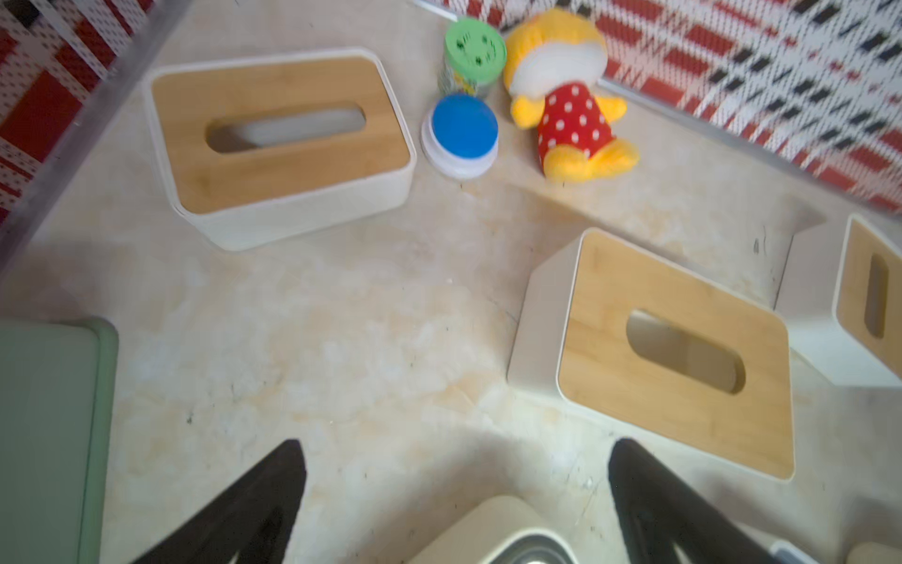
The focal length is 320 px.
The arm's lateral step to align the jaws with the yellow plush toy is 104 millimeters to the right.
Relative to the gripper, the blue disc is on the right.
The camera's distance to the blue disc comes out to 333 millimeters.
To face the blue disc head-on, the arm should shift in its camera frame up.
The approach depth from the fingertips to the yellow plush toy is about 334 millimeters.
